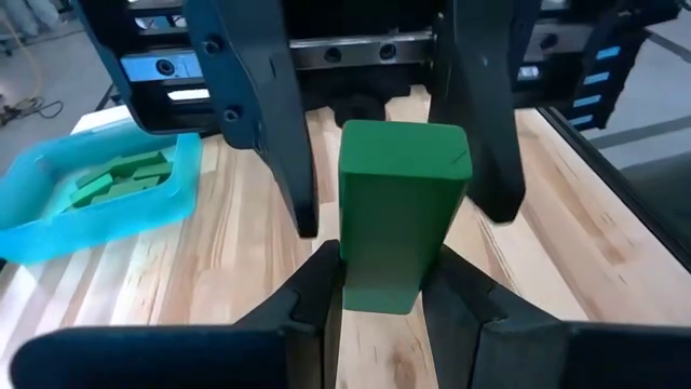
Input: Estimate depth: the surface at (36,86). A rough figure will do.
Output: 321 cm
Input: At what distance from the camera does the surface at (349,208) appear? A rough figure will do.
Output: 7 cm
Input: Measure how far the surface at (384,260) and the surface at (36,86) are from each other. A rough figure will do.
Output: 438 cm
Input: Estimate the camera's range to the surface at (384,260). A rough figure will do.
Output: 9 cm
